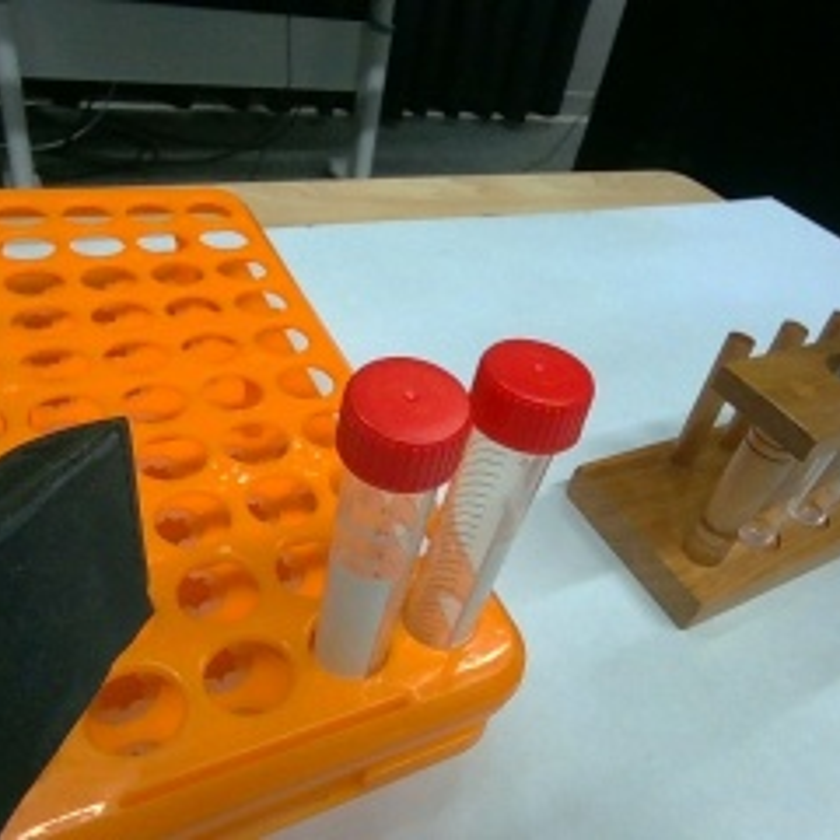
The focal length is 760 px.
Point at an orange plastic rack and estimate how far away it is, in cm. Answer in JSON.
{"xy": [89, 306], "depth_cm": 23.9}
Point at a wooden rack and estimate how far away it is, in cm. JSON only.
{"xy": [670, 498], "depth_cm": 27.7}
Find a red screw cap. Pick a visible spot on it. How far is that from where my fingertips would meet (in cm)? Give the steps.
Where the fingertips would meet: pixel (505, 471), depth ≈ 11.4 cm
Red screw cap: pixel (400, 411), depth ≈ 11.7 cm
Forward = object depth - fingertip depth = 11.7 - 11.4 = 0.3 cm
Right of the fingertips ≈ -1.6 cm
Down from the fingertips ≈ -0.9 cm
Distance = √(forward² + right² + down²) = √(0.3² + (-1.6)² + (-0.9)²) = 1.9 cm
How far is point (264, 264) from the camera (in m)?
0.282
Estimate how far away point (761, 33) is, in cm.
117.8
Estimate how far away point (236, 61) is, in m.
1.628
